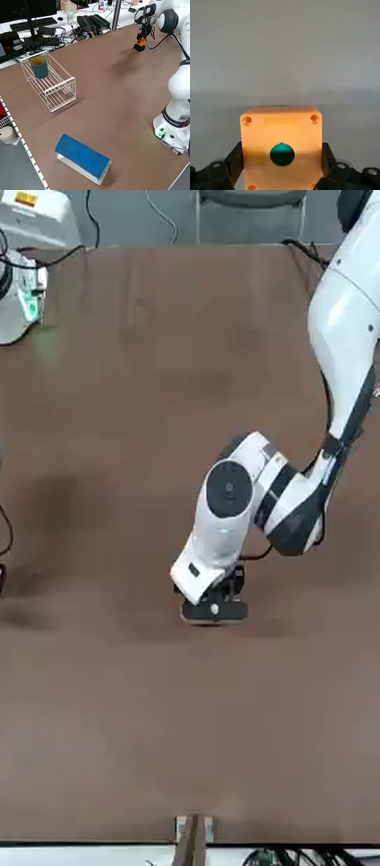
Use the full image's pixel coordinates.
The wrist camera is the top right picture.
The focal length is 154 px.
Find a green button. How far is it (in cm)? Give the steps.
Position in the image: (282, 154)
Endpoints: (271, 160), (293, 149)
Apparent size = sqrt((293 - 271)^2 + (160 - 149)^2) = 25 px
Actual size: about 2.2 cm
Distance from the camera = focal length * actual size / apparent size = 154 * 2.2 / 25 = 13.6 cm
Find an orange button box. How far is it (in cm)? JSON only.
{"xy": [281, 142], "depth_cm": 13.4}
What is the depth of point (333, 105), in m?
0.219
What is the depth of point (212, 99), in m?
0.205
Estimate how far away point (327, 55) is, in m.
0.215
